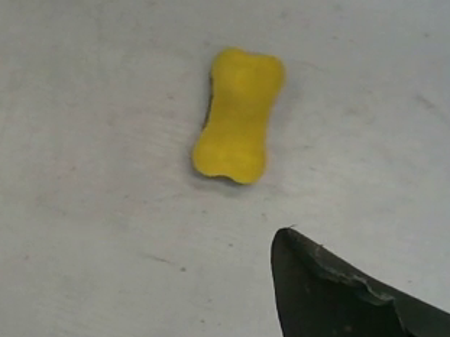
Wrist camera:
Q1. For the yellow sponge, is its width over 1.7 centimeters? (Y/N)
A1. Y

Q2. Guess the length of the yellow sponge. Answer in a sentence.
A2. I make the yellow sponge about 7.1 centimeters.

